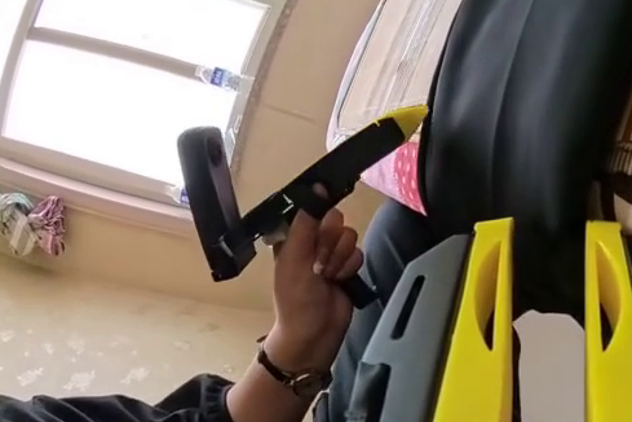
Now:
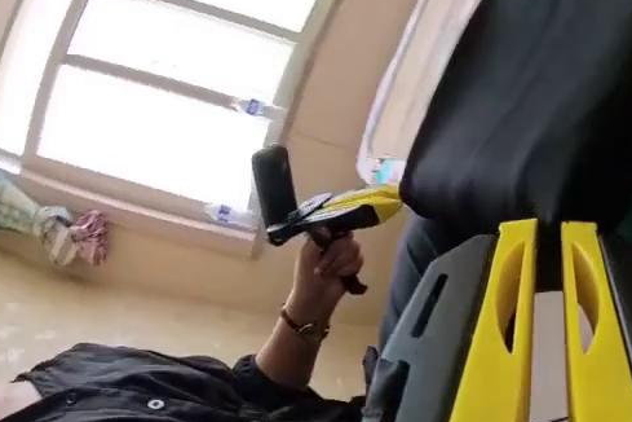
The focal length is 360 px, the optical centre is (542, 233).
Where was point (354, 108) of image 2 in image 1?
[328, 76]
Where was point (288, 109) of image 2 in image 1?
[256, 78]
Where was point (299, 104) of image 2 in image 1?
[267, 73]
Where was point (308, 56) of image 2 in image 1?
[279, 19]
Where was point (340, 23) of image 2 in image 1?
out of view
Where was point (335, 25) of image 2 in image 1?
out of view
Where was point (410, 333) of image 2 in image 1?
on the gripper
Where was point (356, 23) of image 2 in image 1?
out of view
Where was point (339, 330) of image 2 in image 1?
hidden
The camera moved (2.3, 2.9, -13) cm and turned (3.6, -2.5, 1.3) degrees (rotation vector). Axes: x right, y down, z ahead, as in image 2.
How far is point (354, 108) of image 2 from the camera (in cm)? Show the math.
Same point in image 1: (328, 76)
Lens distortion: too large to triangulate
Depth ≈ 130.8 cm
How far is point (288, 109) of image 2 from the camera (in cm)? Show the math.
Same point in image 1: (256, 78)
Lens distortion: too large to triangulate
Depth ≈ 117.2 cm
